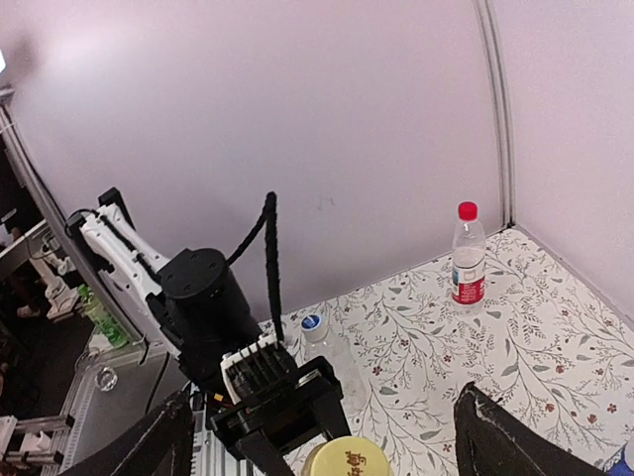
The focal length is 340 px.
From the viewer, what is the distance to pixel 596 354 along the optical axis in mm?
411

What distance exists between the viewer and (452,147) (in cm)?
70.1

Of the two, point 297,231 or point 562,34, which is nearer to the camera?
point 562,34

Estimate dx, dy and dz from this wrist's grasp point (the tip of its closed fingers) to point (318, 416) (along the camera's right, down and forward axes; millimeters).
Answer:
(-1, 70, 115)

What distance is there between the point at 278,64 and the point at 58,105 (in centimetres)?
45.6

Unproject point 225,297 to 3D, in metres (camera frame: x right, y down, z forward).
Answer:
(-0.070, 0.046, 0.246)

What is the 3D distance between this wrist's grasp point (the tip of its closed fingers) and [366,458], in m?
0.04

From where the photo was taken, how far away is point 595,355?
0.41 metres

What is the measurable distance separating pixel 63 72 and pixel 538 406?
1.02 meters

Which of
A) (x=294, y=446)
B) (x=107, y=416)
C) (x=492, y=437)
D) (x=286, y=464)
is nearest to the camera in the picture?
(x=492, y=437)

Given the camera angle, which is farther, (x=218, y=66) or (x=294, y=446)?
(x=218, y=66)

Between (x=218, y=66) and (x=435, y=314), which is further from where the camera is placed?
(x=435, y=314)

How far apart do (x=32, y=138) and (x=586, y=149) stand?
1.09m

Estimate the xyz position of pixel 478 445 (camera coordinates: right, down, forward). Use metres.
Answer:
(0.045, 0.059, 0.075)

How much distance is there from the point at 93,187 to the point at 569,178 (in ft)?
3.20

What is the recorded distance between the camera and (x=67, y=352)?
219.8 centimetres

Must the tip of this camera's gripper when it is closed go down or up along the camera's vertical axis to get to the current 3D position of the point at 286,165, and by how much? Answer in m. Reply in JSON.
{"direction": "up", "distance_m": 0.194}

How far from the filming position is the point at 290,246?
0.75m

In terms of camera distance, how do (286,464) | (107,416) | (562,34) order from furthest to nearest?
(107,416) > (562,34) > (286,464)

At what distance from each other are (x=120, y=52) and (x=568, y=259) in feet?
3.31

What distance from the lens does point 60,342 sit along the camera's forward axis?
2.34 meters

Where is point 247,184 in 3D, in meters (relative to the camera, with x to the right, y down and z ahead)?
(-0.144, -0.104, 0.666)

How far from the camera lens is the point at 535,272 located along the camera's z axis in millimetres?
615

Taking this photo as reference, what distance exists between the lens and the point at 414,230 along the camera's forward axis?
2.582ft

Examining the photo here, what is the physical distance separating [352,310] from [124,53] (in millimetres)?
699

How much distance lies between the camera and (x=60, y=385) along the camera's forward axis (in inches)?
73.36

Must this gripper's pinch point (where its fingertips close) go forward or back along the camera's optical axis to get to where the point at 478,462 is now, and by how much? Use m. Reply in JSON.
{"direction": "back", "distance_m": 0.019}
